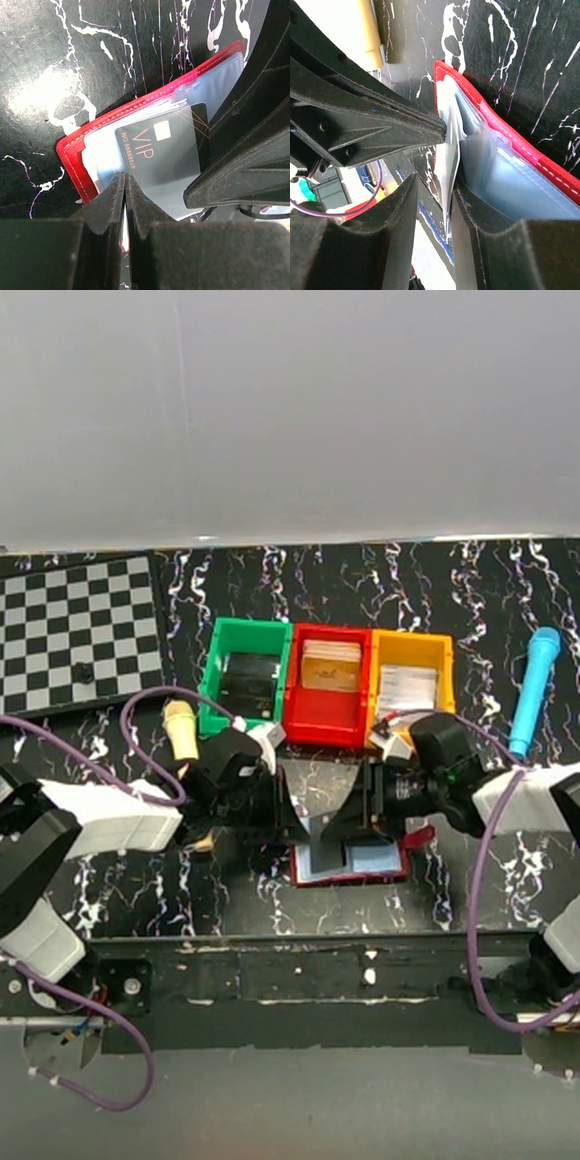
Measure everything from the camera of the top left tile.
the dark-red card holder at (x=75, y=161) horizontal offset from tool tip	Left by 1.0 in.
